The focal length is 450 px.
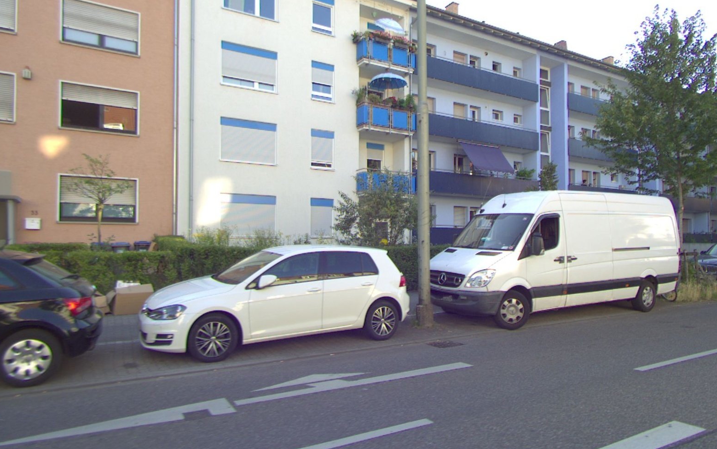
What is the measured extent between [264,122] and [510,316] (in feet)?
44.1

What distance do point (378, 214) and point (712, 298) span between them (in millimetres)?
9320

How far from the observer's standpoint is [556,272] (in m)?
8.85

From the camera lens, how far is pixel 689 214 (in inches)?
1454

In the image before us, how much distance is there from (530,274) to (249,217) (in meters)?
12.4

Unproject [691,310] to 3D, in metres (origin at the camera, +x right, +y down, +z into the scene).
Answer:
(7.14, 1.77, 9.59)

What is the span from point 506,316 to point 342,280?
11.0 feet

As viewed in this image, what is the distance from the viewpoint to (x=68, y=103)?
62.8 ft

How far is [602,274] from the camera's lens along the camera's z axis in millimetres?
9539

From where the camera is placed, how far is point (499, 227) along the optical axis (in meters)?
10.2

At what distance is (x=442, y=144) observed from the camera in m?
24.4

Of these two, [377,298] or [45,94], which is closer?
[377,298]

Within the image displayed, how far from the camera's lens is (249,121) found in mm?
18276

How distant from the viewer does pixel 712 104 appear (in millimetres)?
11539

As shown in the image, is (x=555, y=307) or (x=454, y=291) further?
(x=555, y=307)

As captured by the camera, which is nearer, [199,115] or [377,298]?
[377,298]

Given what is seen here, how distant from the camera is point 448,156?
80.6 ft

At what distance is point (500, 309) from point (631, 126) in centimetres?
723

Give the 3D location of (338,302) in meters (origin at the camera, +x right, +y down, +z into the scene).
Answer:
(-0.30, 1.13, 6.87)

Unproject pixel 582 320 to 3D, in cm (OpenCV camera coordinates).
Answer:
(430, 176, 860)

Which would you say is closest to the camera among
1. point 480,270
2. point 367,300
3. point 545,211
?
point 367,300

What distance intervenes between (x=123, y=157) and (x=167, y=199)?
1983mm

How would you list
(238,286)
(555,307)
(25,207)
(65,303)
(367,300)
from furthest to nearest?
(25,207), (555,307), (367,300), (238,286), (65,303)
